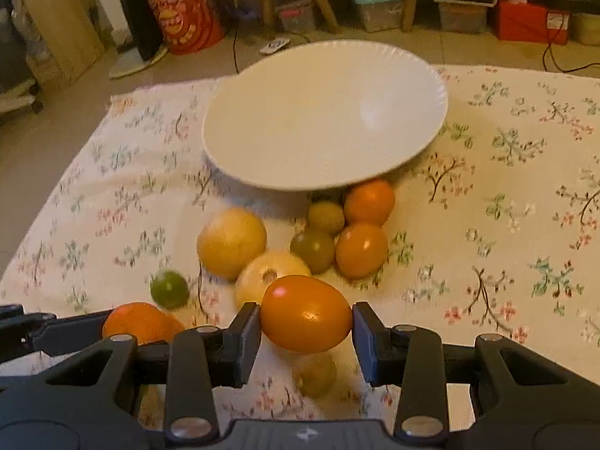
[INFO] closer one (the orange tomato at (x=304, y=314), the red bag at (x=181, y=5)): the orange tomato
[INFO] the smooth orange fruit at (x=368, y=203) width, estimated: 0.034 m
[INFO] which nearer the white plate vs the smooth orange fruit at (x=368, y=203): the smooth orange fruit
